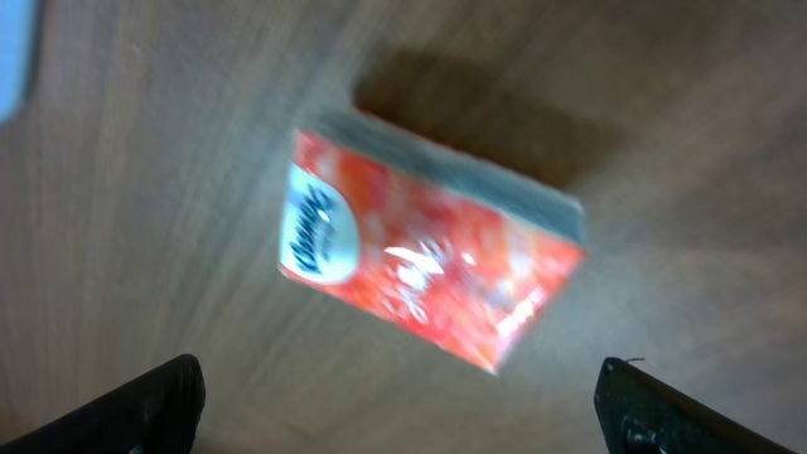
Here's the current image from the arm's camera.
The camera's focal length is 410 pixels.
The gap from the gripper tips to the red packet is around 3.4 centimetres.
